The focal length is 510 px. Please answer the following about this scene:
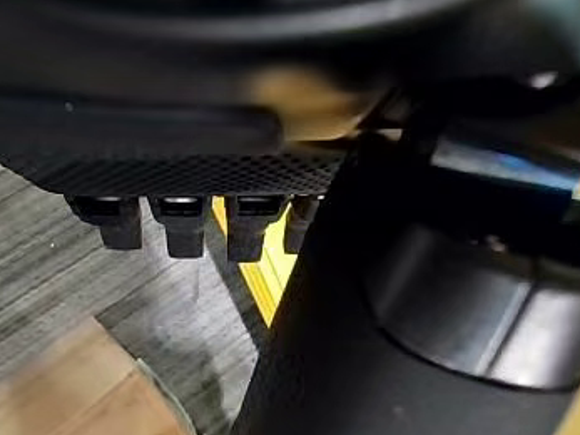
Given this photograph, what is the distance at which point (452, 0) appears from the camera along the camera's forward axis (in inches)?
1.95

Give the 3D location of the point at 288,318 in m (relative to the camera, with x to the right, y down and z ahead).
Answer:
(0.000, 0.014, 0.069)

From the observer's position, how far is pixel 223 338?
625 mm

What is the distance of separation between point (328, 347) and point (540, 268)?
0.081 feet

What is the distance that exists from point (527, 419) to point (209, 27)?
5.7cm

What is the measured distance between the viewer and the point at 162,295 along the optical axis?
0.58 m

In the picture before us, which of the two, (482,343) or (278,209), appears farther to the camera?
(278,209)

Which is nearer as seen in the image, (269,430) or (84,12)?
(84,12)

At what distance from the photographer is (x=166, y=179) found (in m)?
0.10

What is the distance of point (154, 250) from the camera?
0.58 metres

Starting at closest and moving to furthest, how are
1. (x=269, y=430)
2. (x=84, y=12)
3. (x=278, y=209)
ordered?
(x=84, y=12)
(x=269, y=430)
(x=278, y=209)

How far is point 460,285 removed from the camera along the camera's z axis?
57 millimetres

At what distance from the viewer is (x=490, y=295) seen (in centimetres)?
5.7

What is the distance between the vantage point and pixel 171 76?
52 millimetres

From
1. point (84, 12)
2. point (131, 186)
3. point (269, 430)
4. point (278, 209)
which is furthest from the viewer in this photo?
point (278, 209)

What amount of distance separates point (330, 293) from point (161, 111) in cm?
3.0

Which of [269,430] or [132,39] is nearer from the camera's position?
[132,39]

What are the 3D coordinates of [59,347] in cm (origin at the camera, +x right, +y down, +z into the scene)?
(-25.0, 14.0, 50.7)

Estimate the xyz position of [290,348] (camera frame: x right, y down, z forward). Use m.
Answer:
(0.000, 0.018, 0.068)

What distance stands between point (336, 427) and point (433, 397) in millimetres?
12

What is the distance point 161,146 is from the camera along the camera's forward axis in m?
0.06

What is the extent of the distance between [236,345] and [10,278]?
28.5cm
